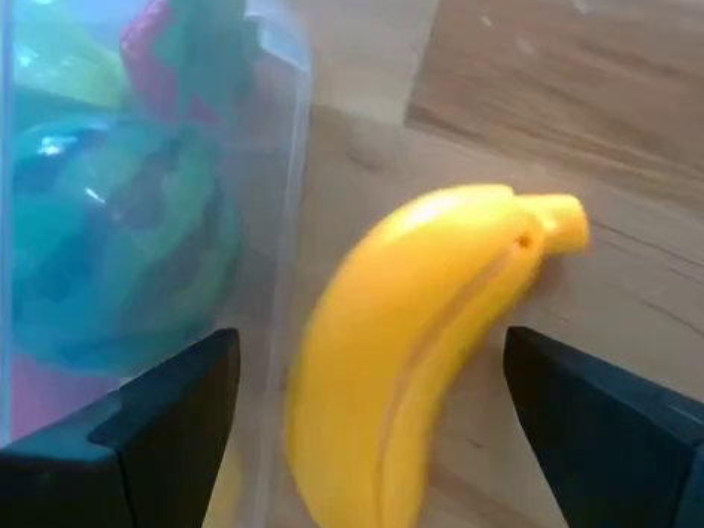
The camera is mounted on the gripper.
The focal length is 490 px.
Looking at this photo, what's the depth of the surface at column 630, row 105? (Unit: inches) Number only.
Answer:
3.8
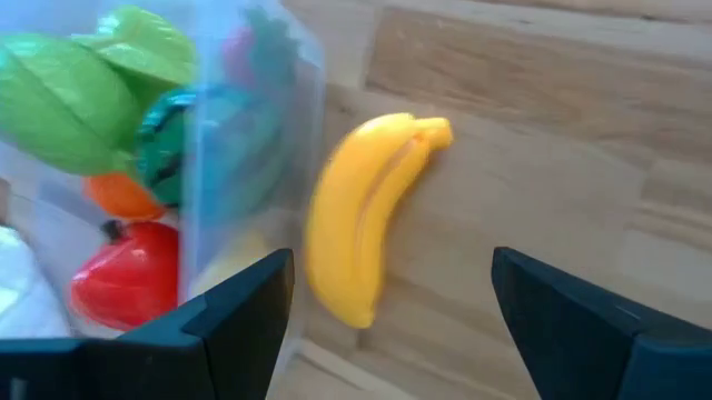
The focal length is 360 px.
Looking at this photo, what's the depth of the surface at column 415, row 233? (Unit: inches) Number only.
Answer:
6.4
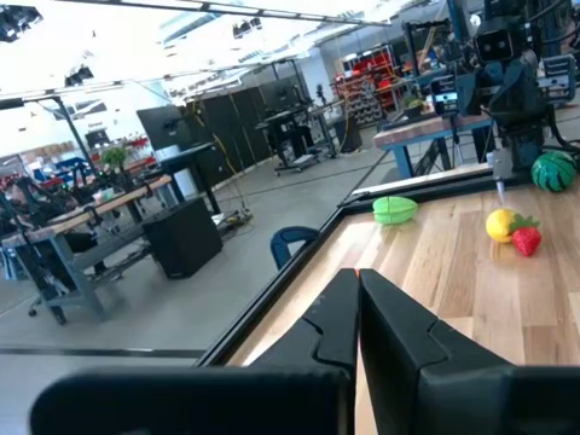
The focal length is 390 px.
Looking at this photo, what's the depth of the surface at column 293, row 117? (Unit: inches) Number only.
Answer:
212.9
